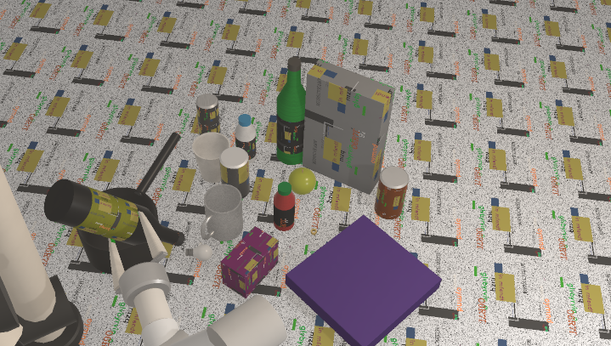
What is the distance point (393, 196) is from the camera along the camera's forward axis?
5.318 ft

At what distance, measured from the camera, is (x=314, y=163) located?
5.767 feet

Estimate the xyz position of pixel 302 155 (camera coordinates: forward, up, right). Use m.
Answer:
(1.781, 0.042, -0.008)

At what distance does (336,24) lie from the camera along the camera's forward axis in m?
2.163

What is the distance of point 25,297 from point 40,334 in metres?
0.139

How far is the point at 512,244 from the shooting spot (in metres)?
1.657

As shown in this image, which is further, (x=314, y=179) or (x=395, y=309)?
(x=314, y=179)

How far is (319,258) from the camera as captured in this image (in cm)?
156.7

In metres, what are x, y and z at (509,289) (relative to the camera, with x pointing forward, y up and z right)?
(1.577, -0.255, 0.446)

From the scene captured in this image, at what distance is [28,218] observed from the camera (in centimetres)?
165.8

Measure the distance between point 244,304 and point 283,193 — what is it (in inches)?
21.10

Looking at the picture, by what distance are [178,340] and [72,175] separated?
2.345 feet

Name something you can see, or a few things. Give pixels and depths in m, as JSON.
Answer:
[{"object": "bulb", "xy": [200, 252], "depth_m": 1.572}, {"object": "bottle", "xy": [291, 116], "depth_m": 1.664}, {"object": "box", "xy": [250, 262], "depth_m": 1.499}]

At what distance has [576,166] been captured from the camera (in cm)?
182.3

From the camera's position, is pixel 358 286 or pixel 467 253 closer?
pixel 358 286

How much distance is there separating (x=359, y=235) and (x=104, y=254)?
1.789 feet

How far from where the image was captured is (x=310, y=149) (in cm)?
172.8

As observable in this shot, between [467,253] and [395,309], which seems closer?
[395,309]
